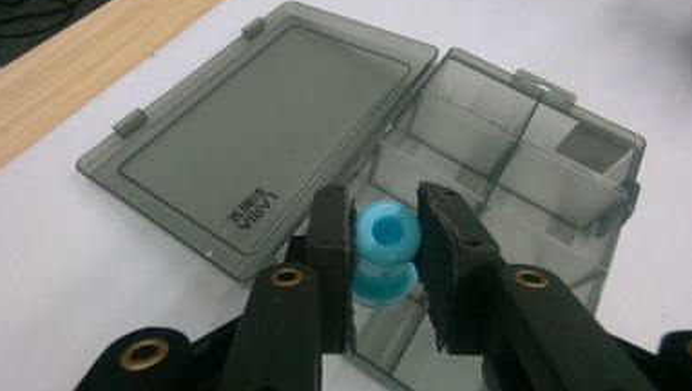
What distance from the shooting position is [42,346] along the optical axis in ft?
0.62

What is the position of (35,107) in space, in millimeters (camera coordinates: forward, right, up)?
(272, -216, 61)

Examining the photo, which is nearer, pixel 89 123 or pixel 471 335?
pixel 471 335

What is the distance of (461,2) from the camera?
0.35 metres

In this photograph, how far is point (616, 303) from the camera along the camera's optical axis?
0.734 ft

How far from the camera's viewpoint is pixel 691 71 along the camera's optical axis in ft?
1.08

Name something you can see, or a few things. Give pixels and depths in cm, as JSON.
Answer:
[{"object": "small spool", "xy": [383, 252], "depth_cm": 8.7}]

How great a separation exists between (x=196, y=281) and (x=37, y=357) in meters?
0.08

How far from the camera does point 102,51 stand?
1.001 feet

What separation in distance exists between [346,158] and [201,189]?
3.55 inches

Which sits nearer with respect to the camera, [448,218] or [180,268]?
[448,218]

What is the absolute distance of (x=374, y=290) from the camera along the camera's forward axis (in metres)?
0.10

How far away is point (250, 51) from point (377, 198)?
15.1cm

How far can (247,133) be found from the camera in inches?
10.09

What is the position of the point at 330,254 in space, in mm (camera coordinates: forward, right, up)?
(73, -3, -11)

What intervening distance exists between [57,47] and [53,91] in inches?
2.35

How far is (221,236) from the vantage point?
0.21 metres
